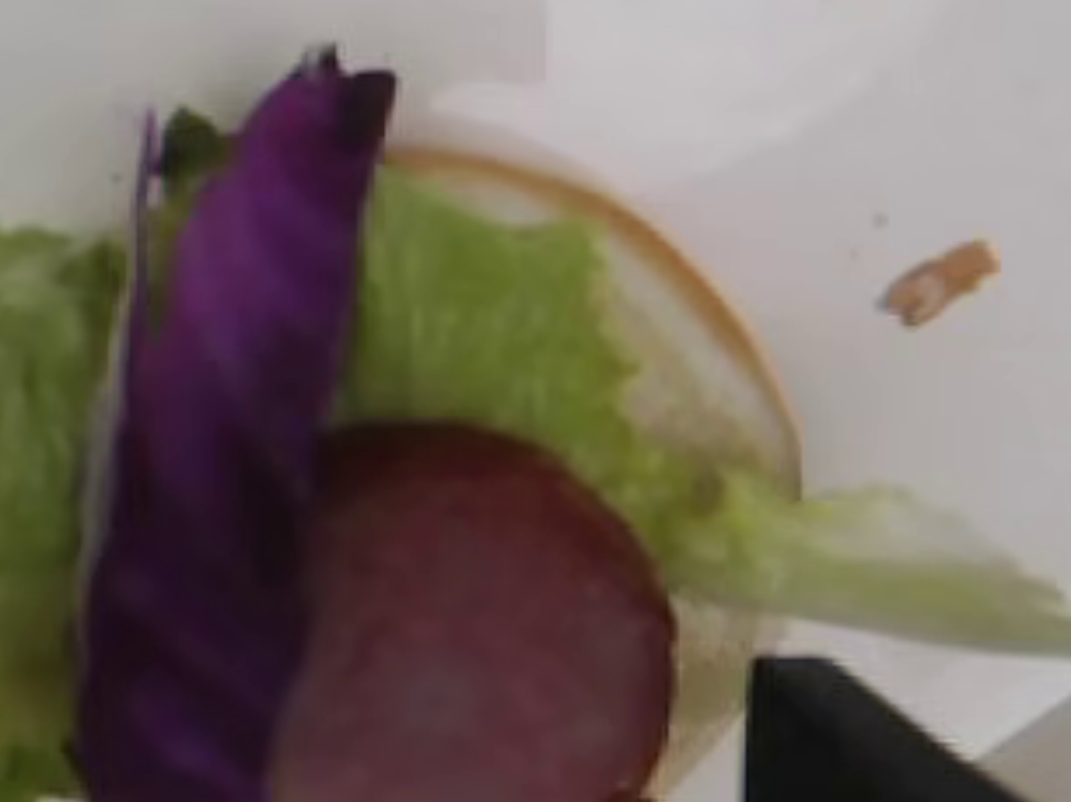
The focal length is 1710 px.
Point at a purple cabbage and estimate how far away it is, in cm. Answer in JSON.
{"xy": [232, 351], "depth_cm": 15.8}
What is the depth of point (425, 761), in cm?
18.2
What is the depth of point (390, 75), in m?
0.17
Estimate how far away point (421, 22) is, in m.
0.18
